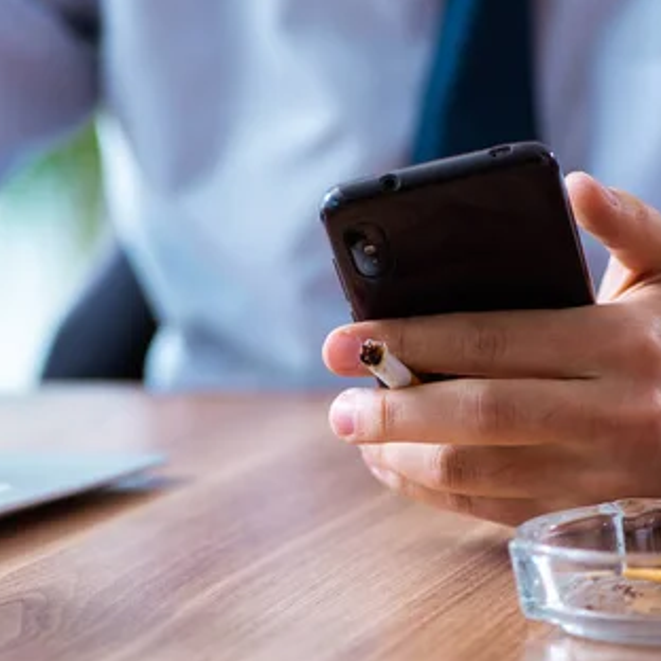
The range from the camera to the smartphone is 66.7 cm.
